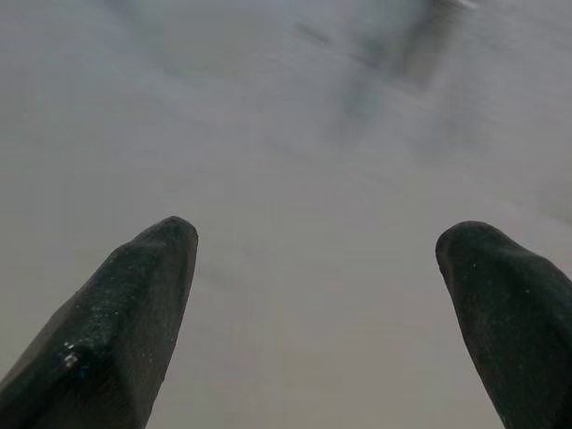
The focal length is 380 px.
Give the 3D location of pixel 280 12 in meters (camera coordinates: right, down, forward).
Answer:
(-0.003, -0.112, 0.207)

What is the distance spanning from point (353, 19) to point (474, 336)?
180mm

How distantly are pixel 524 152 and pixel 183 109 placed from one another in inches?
8.22

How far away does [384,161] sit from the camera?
23.3 centimetres

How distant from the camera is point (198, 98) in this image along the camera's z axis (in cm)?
23.3

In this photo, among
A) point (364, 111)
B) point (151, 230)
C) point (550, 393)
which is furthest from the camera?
point (364, 111)

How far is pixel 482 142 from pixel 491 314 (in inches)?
6.86

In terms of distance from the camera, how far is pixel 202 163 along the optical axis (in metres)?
0.250

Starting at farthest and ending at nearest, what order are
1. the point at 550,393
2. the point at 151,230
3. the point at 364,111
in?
the point at 364,111 > the point at 151,230 > the point at 550,393

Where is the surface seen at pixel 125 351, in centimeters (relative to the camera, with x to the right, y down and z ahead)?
(-2.6, 2.2, 6.0)

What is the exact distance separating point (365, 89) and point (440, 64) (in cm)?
4.2

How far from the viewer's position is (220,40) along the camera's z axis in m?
0.218

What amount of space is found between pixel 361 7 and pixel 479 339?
0.183 metres

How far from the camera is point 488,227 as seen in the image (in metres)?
0.092

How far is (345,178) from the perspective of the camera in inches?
9.50

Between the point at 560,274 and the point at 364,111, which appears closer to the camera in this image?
the point at 560,274

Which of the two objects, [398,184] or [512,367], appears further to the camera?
[398,184]

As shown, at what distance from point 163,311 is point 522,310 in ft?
0.224

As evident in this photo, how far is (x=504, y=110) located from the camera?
0.213 metres

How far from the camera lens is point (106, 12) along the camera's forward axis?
218mm

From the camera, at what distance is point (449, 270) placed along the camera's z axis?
9.6cm

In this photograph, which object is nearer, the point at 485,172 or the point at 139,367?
the point at 139,367

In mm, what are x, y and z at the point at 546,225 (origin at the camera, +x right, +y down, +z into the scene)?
(164, 7, 236)
